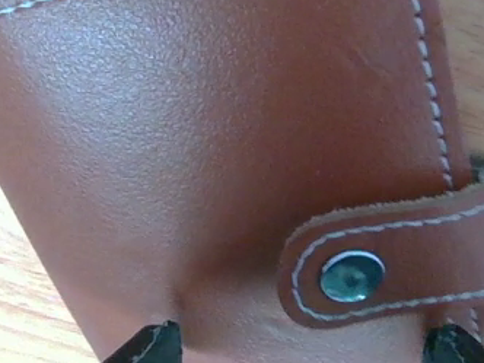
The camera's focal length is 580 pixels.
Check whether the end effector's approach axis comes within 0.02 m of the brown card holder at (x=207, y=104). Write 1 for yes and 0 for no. 0
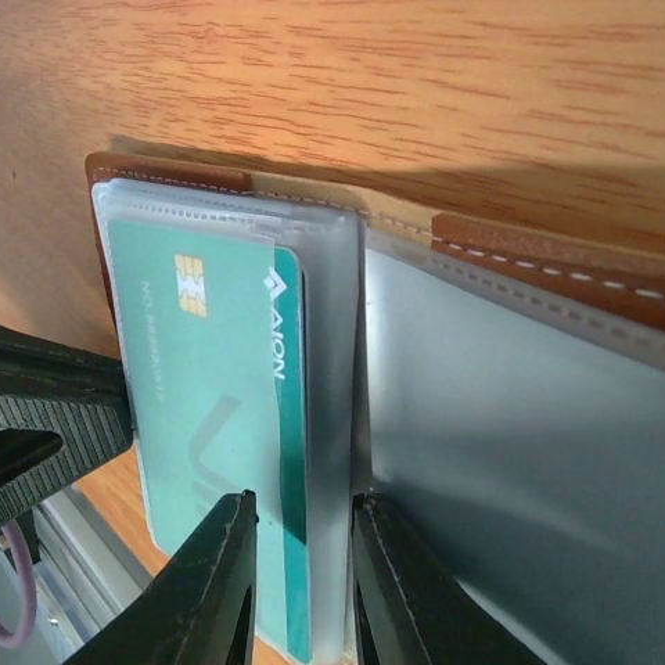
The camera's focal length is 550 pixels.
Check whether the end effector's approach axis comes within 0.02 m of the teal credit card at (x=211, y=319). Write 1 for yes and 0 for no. 0
